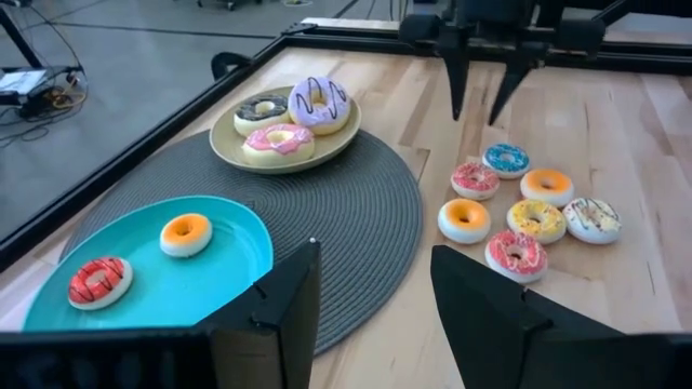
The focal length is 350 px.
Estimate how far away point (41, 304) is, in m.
0.28
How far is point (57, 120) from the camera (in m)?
2.56
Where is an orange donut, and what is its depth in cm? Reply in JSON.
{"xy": [185, 233], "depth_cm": 34.2}
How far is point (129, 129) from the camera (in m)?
2.38
